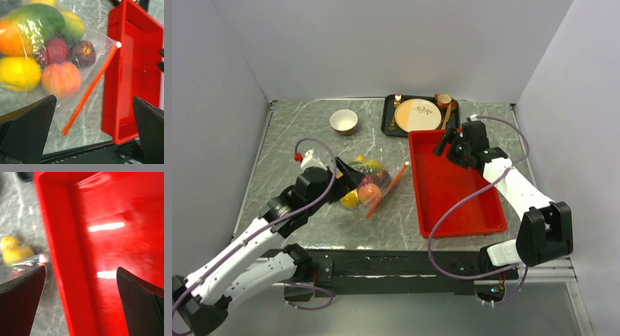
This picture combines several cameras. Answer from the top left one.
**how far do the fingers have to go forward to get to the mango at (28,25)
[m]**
It's 0.106 m.

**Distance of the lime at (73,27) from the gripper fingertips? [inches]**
7.1 in from the fingertips.

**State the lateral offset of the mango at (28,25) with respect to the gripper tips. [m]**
Best guess: 0.100 m to the left.

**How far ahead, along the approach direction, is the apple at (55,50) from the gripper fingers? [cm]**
11.0 cm along the approach axis.

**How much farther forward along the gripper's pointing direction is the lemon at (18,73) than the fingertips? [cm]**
It's 6.3 cm.

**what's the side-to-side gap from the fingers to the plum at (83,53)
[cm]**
About 3.0 cm to the left, I think.

